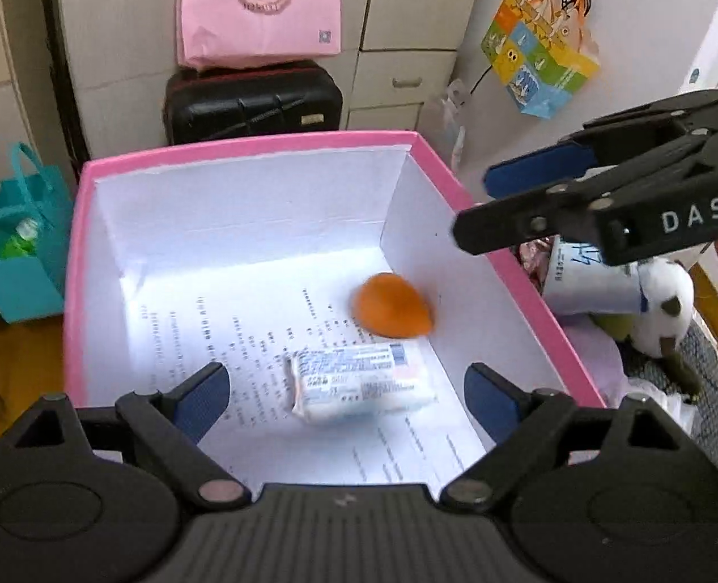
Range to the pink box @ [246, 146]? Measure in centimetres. The pink box @ [246, 146] sits about 23 centimetres away.
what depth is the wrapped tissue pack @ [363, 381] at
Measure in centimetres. I'd say 24 centimetres.
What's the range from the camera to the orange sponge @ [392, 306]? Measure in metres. Close to 0.27 metres.
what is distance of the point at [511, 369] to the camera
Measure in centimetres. Close to 21 centimetres.
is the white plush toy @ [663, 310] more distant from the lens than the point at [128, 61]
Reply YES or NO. NO.
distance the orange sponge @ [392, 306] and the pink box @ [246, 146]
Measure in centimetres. I get 13 centimetres.
